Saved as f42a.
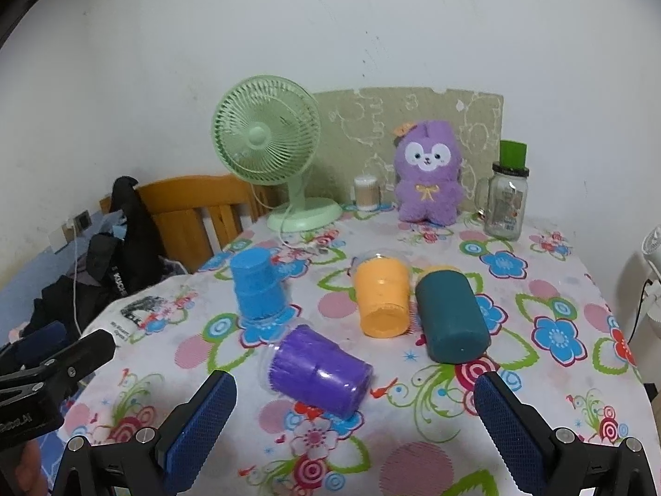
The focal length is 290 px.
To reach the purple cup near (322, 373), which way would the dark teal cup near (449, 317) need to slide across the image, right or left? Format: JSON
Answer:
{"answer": "left"}
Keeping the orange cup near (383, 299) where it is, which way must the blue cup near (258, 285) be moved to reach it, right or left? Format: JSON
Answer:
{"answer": "right"}
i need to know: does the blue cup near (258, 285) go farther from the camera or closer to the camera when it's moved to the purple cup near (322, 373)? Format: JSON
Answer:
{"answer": "closer"}
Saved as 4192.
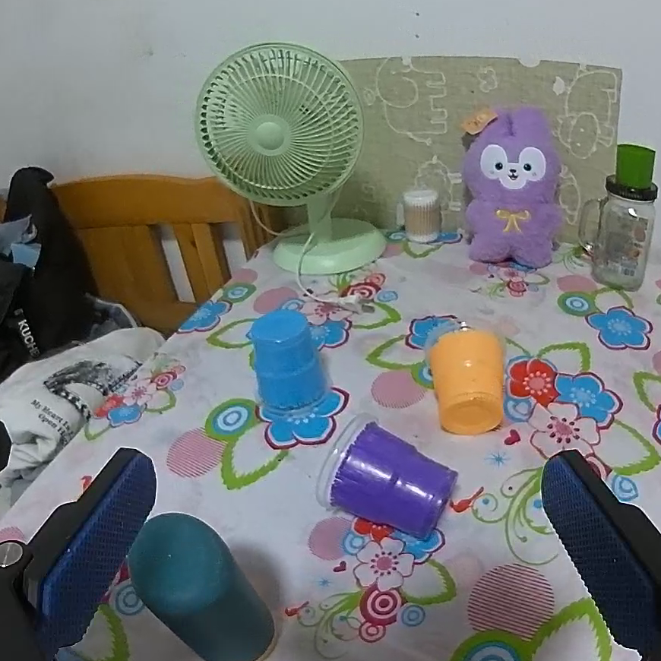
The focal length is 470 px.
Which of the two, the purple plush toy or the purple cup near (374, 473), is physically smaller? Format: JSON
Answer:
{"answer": "purple cup"}
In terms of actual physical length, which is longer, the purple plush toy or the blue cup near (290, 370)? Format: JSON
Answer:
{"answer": "purple plush toy"}
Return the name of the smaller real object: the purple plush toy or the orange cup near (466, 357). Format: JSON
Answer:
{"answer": "orange cup"}
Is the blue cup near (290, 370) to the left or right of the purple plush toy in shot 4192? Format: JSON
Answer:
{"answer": "left"}
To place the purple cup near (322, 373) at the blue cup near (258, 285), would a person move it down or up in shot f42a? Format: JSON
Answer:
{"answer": "up"}
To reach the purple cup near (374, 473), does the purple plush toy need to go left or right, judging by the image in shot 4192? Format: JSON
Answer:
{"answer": "left"}
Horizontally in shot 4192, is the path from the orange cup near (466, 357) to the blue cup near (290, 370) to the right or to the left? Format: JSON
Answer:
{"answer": "left"}
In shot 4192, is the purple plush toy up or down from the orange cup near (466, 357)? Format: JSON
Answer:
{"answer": "up"}
